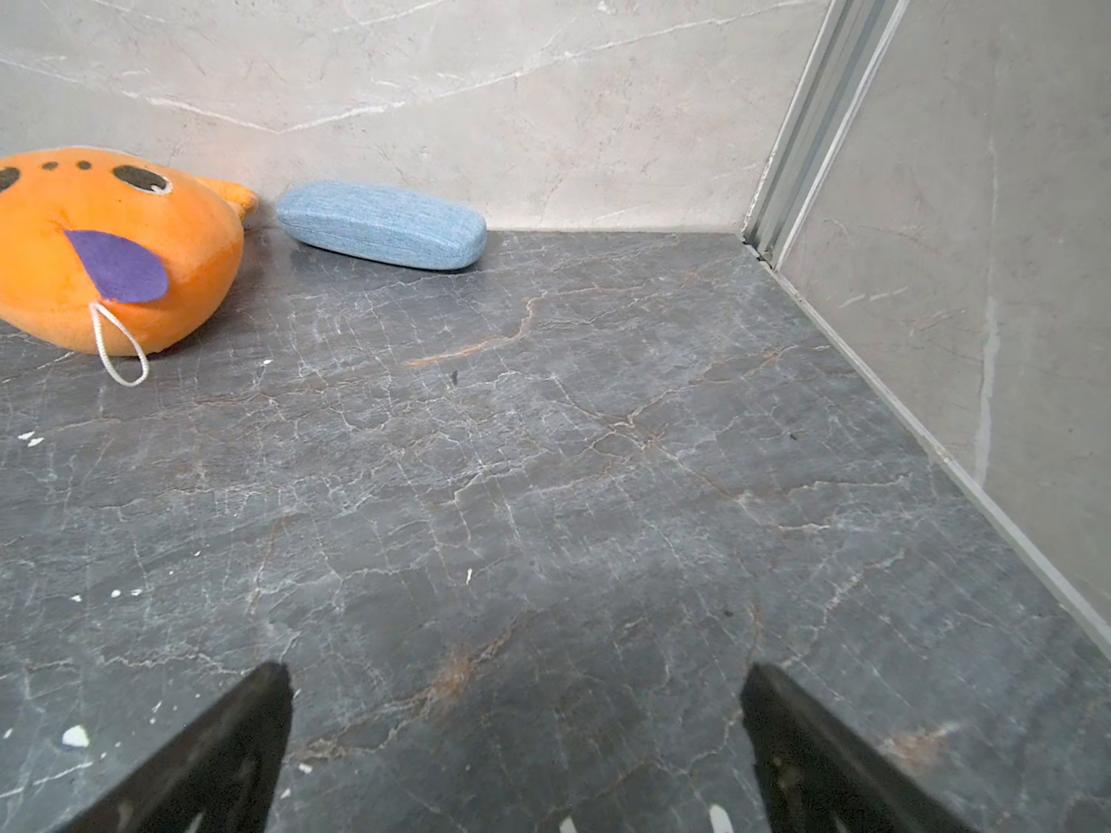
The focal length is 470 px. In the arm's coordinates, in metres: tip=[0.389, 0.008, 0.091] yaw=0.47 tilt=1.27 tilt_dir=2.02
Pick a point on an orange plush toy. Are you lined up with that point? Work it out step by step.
Orange plush toy: at (91, 245)
Spot straight below the gripper: (509, 775)
Gap right in the picture ≈ -0.188 m
Gap up in the picture ≈ 0.156 m
Picture right, in the arm's axes = (cos(yaw), sin(yaw)) = (cos(0.47), sin(0.47)) = (0.892, 0.453)
Picture up, in the arm's axes = (-sin(yaw), cos(yaw)) = (-0.453, 0.892)
Move = gap right · picture right + gap up · picture up = -0.188 · (0.892, 0.453) + 0.156 · (-0.453, 0.892) = (-0.238, 0.054) m
Target = tip + move = (0.389, 0.008) + (-0.238, 0.054) = (0.151, 0.062) m
Length of the move = √((-0.238)² + 0.054²) = 0.244 m
Lined up (within 0.02 m)? 0.244 ≥ 0.02, so no
